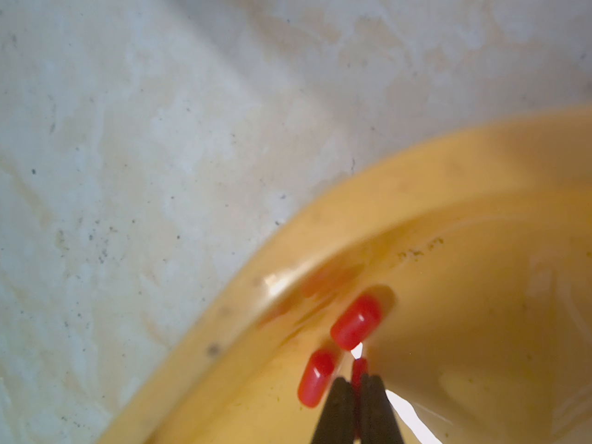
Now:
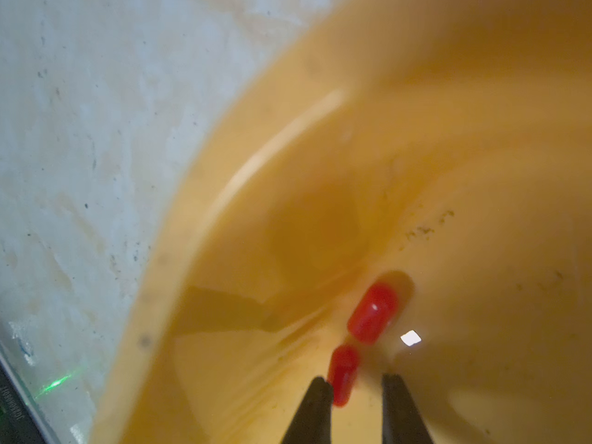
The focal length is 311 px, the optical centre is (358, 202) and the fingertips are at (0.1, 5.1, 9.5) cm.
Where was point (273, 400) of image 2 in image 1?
[239, 399]
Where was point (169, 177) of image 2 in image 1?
[148, 159]
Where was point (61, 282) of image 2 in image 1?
out of view
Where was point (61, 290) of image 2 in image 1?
out of view
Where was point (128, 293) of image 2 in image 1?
[75, 273]
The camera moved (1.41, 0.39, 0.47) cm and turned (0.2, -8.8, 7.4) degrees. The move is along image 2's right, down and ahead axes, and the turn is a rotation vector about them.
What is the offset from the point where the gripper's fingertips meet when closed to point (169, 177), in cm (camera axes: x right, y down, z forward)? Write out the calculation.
In image 1: (148, 159)
Lens distortion: small
Without the rotation = (148, 159) rotated by (-0.2, 8.8, -7.4) degrees = (208, 186)
Parallax in x = 208 - 169 = 39 px
Pixels from centre = 208 - 358 = -150 px
Depth = (focal length · move right - pixels from centre · move ahead) / parallax = (311 · 1.41 - (-150) · 0.47) / 39 = (438.51 - (-70.5)) / 39 = 509.01 / 39 = 13.1 cm
Right of the camera = (x - centre x) · depth / focal length = (169 - 358) · 13.1 / 311 = -8.0 cm
Down from the camera = (y - centre y) · depth / focal length = (177 - 202) · 13.1 / 311 = -1.1 cm
Offset = (right, down, depth) - fingertips = (-8.0, -1.1, 13.1) - (0.1, 5.1, 9.5) = (-8.1, -6.2, 3.6) cm
Between the fingers? no
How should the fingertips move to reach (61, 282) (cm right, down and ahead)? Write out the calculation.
In image 1: out of view, so can't triangulate
Depth ≈ 19.8 cm
Right of the camera ≈ -19.0 cm
Down from the camera ≈ 4.7 cm
Offset = (right, down, depth) - fingertips = (-19.0, 4.7, 19.8) - (0.1, 5.1, 9.5) = (-19.1, -0.4, 10.3) cm
Between the fingers? no
